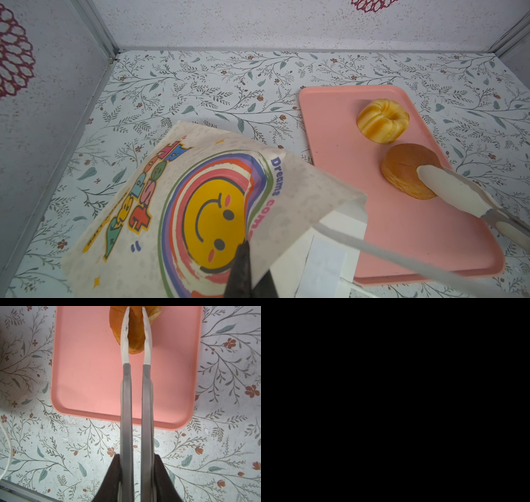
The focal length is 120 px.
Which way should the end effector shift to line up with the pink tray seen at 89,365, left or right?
left

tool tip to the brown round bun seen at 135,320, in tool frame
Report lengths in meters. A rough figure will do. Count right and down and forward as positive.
[0.00, -0.10, 0.11]

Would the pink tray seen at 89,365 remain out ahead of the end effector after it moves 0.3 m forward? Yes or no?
No

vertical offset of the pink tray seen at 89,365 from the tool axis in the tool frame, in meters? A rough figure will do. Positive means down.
-0.03

